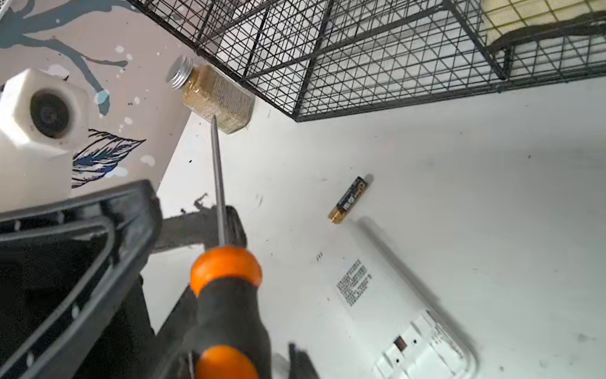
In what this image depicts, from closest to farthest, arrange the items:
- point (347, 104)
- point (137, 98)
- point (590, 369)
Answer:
1. point (590, 369)
2. point (347, 104)
3. point (137, 98)

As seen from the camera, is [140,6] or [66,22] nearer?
[140,6]

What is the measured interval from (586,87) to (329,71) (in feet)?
0.786

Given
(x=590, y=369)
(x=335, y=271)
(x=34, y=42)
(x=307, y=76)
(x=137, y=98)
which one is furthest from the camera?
(x=137, y=98)

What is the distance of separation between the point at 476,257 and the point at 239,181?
0.953ft

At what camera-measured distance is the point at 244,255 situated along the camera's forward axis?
10.9cm

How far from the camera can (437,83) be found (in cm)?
34.5

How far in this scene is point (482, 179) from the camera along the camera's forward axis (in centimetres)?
29.4

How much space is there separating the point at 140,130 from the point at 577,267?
2.097 ft

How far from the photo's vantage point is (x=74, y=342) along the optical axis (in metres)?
0.096

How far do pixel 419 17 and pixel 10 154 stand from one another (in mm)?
242

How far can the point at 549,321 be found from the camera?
242 mm

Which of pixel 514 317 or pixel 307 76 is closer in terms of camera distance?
pixel 514 317

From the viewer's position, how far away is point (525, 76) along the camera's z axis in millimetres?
298

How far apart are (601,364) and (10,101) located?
0.295 metres

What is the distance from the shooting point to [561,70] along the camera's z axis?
0.282m

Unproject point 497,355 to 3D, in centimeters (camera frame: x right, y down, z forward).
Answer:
(10.3, 8.3, 25.1)

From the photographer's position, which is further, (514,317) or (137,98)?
(137,98)

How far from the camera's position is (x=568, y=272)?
9.62 inches

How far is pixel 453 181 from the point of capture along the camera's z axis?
0.307m

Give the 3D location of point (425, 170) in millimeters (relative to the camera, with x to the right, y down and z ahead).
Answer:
(90, -16, 326)

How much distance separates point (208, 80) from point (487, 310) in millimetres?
373

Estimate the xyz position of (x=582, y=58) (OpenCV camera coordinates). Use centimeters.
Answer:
(17.3, -8.0, 27.7)
